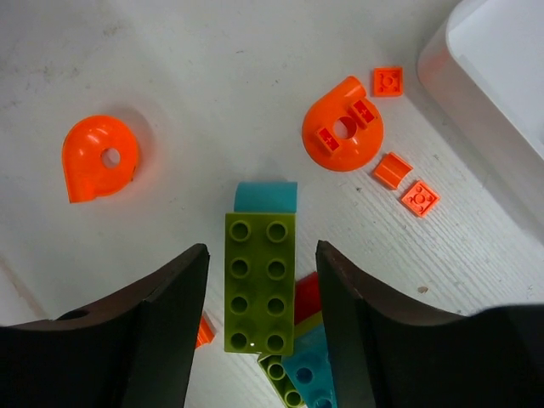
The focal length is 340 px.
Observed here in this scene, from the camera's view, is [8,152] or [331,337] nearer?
[331,337]

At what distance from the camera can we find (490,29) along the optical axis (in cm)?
18.8

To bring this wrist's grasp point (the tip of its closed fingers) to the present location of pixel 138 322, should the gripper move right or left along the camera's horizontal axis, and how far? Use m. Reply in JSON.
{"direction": "left", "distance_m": 0.025}

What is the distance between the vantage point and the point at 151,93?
0.209m

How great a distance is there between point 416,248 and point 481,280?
0.136 ft

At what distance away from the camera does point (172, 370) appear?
0.099 m

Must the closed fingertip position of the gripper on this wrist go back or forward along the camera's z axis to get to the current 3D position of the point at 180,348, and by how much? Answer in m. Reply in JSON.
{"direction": "back", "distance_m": 0.043}

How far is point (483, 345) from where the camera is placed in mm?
37

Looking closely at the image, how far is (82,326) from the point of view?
0.059 m

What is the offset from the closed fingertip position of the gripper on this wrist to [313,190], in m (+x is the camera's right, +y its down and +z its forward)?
(0.029, -0.029, 0.052)

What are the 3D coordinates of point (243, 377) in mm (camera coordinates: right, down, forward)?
(-19, 107, 208)

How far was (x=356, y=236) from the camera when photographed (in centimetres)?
20.0

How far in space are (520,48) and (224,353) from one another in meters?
0.249

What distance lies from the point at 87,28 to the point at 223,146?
0.117 metres

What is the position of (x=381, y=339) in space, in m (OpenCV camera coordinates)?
(0.020, 0.024, 0.061)

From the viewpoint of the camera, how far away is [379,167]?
0.195m

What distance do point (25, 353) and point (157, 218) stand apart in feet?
0.556

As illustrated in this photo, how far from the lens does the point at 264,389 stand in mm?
207

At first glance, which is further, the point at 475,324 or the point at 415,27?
the point at 415,27

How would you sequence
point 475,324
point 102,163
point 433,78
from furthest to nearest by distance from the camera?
point 102,163 → point 433,78 → point 475,324

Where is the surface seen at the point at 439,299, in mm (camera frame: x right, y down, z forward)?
(98, 55, 197)

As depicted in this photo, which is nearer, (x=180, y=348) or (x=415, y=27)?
(x=180, y=348)

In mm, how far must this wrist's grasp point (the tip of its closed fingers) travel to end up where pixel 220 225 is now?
64

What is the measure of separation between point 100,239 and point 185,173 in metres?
0.070

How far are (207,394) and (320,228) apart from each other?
12.7 centimetres

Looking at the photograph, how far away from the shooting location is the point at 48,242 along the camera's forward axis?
217mm

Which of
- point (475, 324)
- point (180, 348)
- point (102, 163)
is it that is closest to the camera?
point (475, 324)
